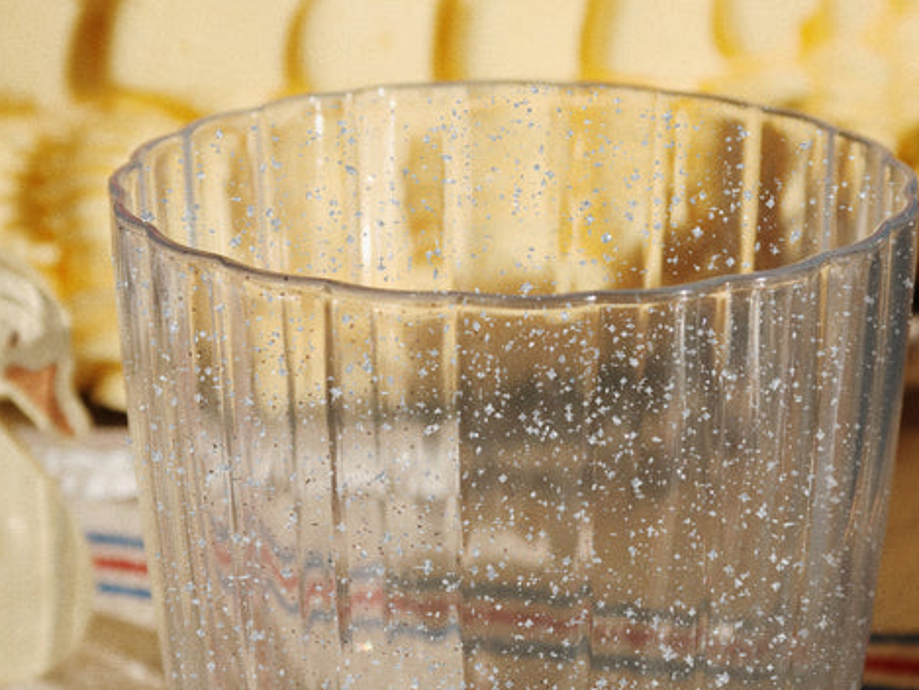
Question: Measure how far the clear glass tumbler near (512,524) and the glass rim near (514,296) are from each other. Roughly is fine.
Answer: 28 mm

Question: I need to know if the clear glass tumbler is closer than 400 mm to the camera.
Answer: yes

Question: Using depth, how far is the spot at pixel (867,255) from the spot at pixel (314,228)? Roughly is fine.
Answer: 83 mm

Question: The glass rim near (514,296) is how far from the camera? Roughly is fine.
Answer: 252 mm

Question: Depth reading at the spot at pixel (867,255)? Roughly is fine.
Answer: 266 mm

Question: Can you measure the spot at pixel (32,643) to the spot at pixel (367,146)? Roughly is fine.
Answer: 89 mm

Question: Give me the depth of the spot at pixel (314,228). Roughly is fine.
Answer: 325 mm

